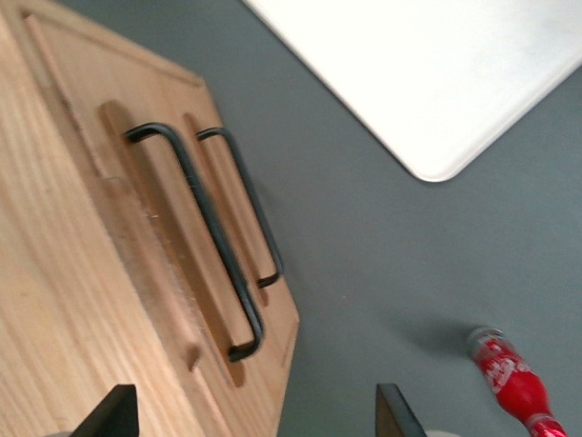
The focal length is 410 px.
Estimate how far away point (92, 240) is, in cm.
21.3
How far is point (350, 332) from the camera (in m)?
0.577
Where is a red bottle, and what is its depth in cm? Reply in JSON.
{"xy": [519, 390], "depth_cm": 43.5}
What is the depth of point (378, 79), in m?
0.479
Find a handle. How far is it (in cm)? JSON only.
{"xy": [147, 131], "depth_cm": 24.8}
